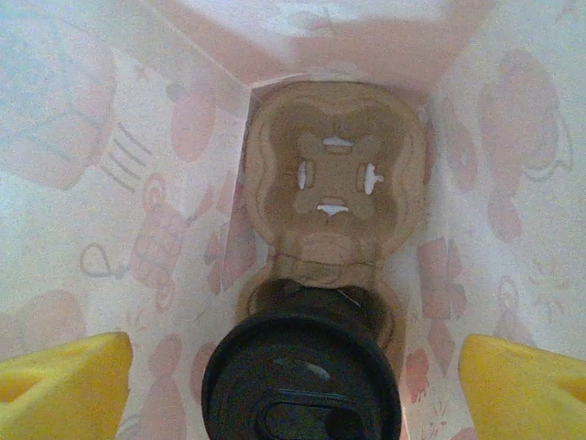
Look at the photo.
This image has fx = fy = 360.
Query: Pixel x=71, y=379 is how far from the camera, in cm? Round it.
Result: Roughly 7 cm.
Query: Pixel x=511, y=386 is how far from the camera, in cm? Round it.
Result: Roughly 7 cm.
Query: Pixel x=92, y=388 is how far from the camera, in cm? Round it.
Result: Roughly 8 cm.
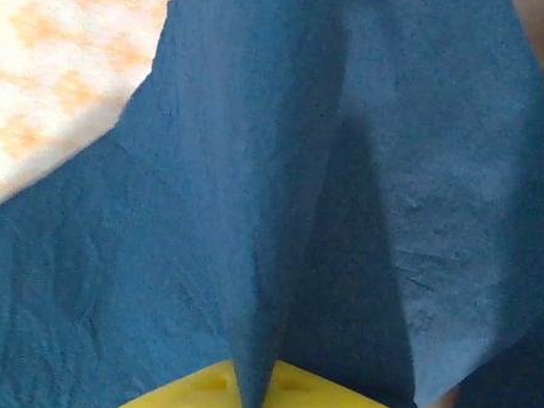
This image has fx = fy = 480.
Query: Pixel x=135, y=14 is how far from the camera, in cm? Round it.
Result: Roughly 69 cm.
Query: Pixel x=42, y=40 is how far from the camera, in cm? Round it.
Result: Roughly 62 cm.
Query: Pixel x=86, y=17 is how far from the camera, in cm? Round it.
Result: Roughly 65 cm.
